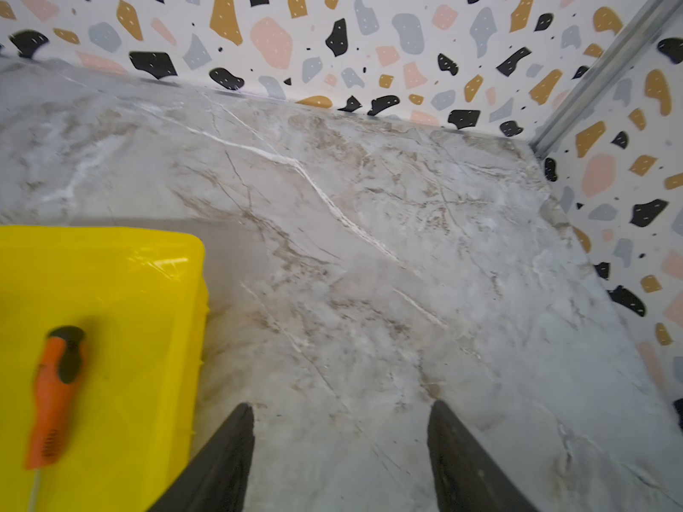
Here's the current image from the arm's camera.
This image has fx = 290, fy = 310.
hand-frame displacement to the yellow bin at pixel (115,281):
Left: 7.2 inches; down: 1.6 inches; forward: 5.6 inches.
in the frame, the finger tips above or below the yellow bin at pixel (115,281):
Below.
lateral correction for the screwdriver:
Left.
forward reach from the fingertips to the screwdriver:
3.0 inches.
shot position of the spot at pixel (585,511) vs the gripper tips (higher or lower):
Lower.
